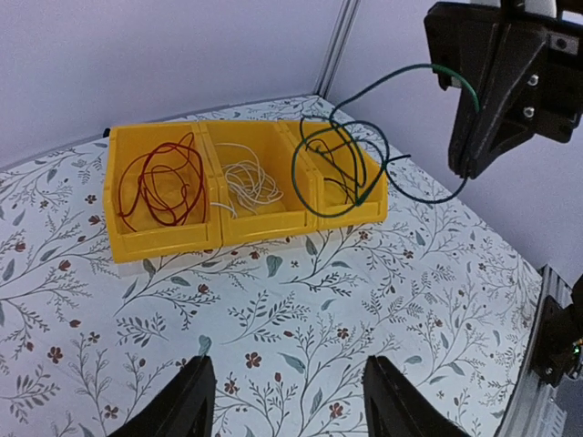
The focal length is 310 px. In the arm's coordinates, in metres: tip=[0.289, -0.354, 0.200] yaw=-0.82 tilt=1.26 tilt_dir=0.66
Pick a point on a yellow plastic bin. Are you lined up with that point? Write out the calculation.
Yellow plastic bin: at (152, 238)
Going straight down, the gripper lands at: (229, 428)
Offset right in the image: about -0.102 m
Offset up in the image: about 0.166 m
Image right, in the arm's axes = (cos(yaw), sin(yaw)) = (cos(-0.82), sin(-0.82)) = (0.682, -0.731)
Image up, in the arm's axes = (-sin(yaw), cos(yaw)) = (0.731, 0.682)
Move = offset right * image right + offset up * image up = -0.102 * (0.682, -0.731) + 0.166 * (0.731, 0.682) = (0.052, 0.188) m
New position = tip + move = (0.289, -0.354) + (0.052, 0.188) = (0.341, -0.166) m
Distance to move = sqrt(0.052^2 + 0.188^2) = 0.195 m
Lined up (within 0.02 m)? 0.195 >= 0.02, so no
